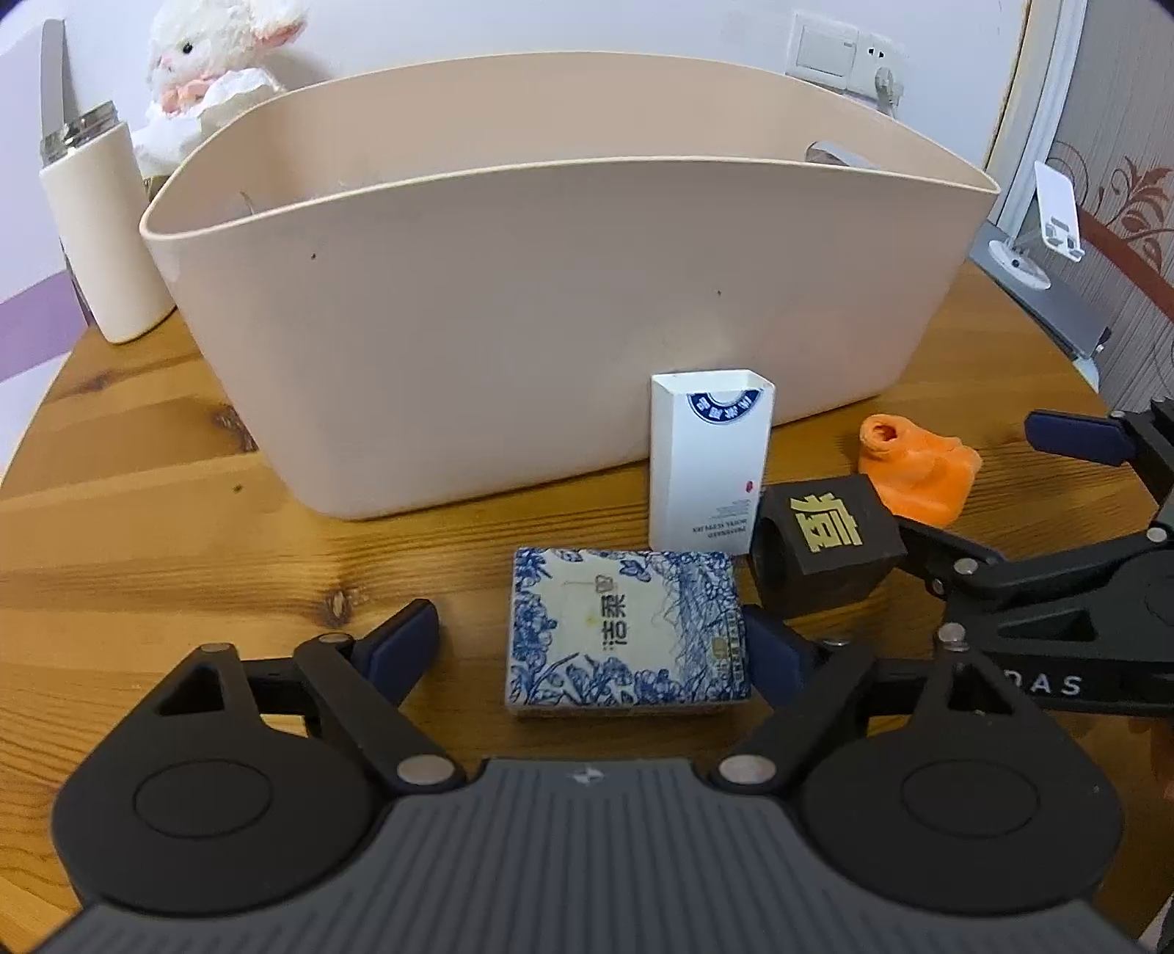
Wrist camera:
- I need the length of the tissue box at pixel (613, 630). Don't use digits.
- six centimetres
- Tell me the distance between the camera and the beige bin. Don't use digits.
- eleven centimetres
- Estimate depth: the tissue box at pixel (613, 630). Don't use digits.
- thirteen centimetres
